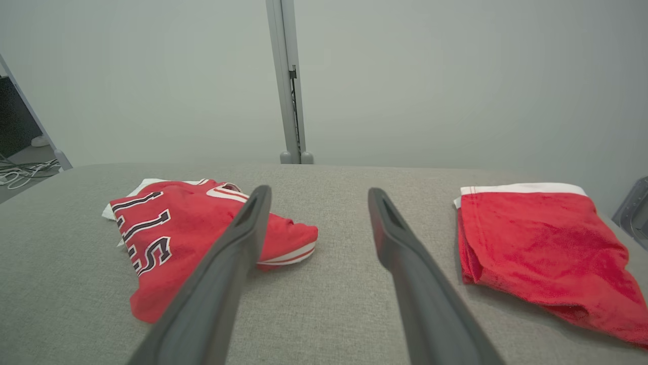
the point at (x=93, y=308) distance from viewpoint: 241 mm.
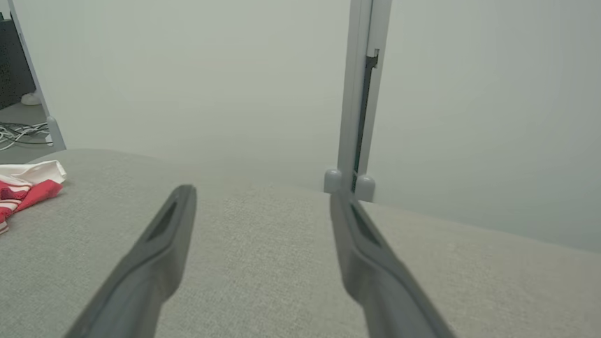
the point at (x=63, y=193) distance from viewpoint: 435 mm.
